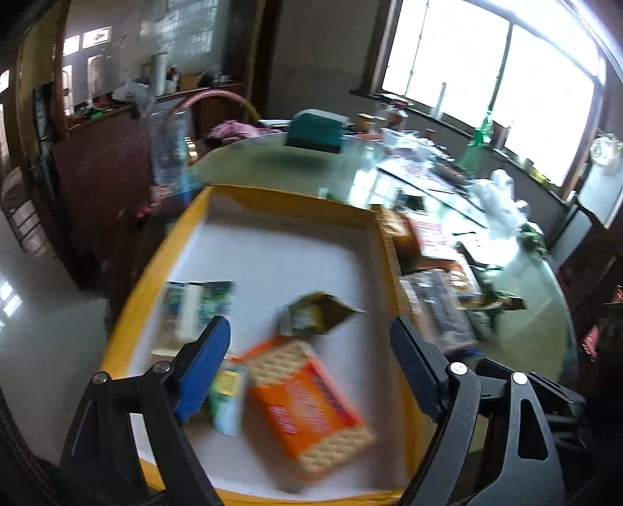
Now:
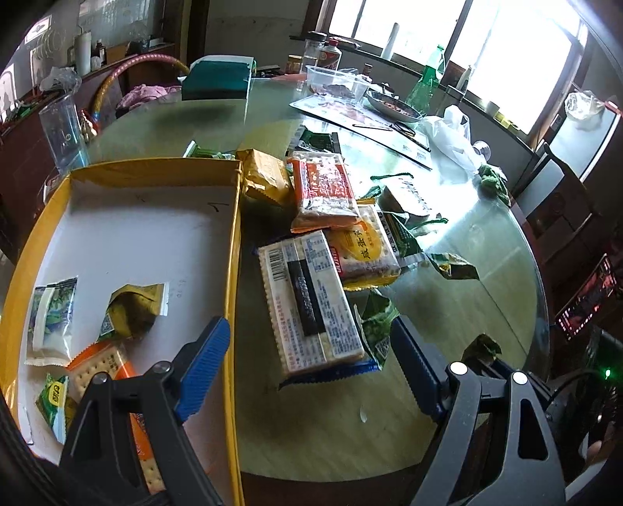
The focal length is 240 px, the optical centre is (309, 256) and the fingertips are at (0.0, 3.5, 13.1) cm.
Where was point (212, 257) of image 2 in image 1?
[361, 281]
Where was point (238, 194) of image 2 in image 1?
[385, 237]
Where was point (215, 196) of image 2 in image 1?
[351, 235]
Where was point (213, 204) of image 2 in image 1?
[351, 241]
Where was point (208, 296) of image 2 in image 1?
[366, 308]
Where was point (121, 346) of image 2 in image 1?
[305, 341]
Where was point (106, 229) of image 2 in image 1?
[254, 245]
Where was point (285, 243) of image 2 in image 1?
[416, 275]
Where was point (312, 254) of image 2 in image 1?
[435, 283]
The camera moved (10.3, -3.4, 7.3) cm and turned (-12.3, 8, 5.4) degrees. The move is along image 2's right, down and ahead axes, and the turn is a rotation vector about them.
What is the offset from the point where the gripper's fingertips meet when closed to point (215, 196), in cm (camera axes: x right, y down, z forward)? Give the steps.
In image 1: (351, 235)
Lens distortion: too large to triangulate
Depth by eye ≈ 23.0 cm
Right of the camera ≈ -9.7 cm
Down from the camera ≈ -6.3 cm
From the fingertips = (right, down, depth) − fingertips = (-9.7, -6.3, 23.0) − (0.0, 3.5, 13.1) = (-9.7, -9.8, 9.9) cm
Would the fingertips close on that exact spot? no
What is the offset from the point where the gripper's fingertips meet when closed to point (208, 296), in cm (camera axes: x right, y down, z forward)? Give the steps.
In image 1: (366, 308)
Lens distortion: too large to triangulate
Depth by eye ≈ 17.5 cm
Right of the camera ≈ -7.9 cm
Down from the camera ≈ 3.1 cm
From the fingertips = (right, down, depth) − fingertips = (-7.9, 3.1, 17.5) − (0.0, 3.5, 13.1) = (-7.9, -0.4, 4.4) cm
Would the fingertips close on that exact spot? no
